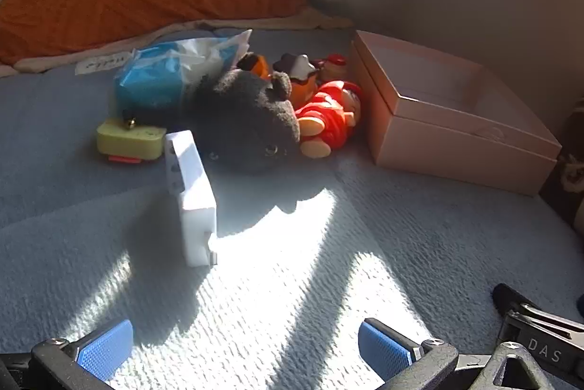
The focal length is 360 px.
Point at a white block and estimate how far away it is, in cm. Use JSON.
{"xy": [193, 196], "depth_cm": 18.1}
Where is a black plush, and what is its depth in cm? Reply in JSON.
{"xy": [247, 124], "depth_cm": 24.1}
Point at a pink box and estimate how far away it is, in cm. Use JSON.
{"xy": [451, 115], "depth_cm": 24.2}
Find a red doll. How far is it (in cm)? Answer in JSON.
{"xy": [330, 115], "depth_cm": 26.7}
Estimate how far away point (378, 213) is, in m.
0.240
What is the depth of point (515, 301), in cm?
17.4
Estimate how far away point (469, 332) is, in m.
0.177
